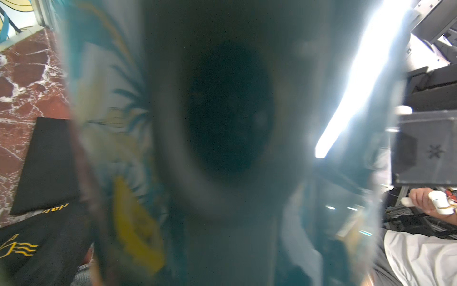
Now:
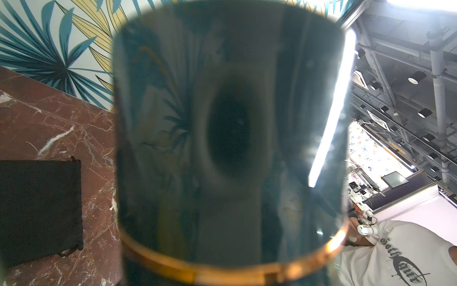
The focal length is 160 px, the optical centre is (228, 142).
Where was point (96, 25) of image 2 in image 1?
out of view
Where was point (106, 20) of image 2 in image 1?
out of view
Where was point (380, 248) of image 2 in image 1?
out of view
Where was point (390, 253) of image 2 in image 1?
out of view
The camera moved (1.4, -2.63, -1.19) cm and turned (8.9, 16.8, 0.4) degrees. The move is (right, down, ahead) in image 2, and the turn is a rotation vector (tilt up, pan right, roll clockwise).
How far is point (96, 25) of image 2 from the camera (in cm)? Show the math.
Match in image 1: out of view, so can't triangulate
Depth ≈ 49.8 cm
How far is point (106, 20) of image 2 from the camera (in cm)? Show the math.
Match in image 1: out of view, so can't triangulate
Depth ≈ 49.6 cm
